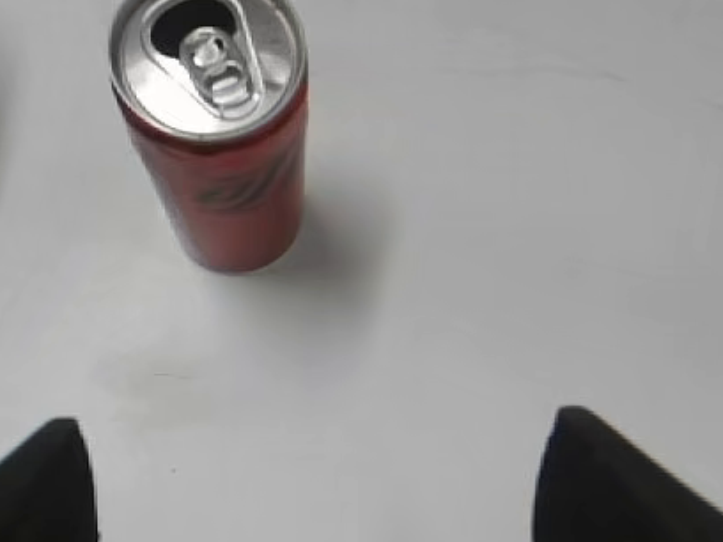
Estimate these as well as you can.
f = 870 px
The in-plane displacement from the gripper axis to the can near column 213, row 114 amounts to 2.6 centimeters left and 2.3 centimeters up.
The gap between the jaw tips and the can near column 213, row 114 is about 14.1 centimeters.
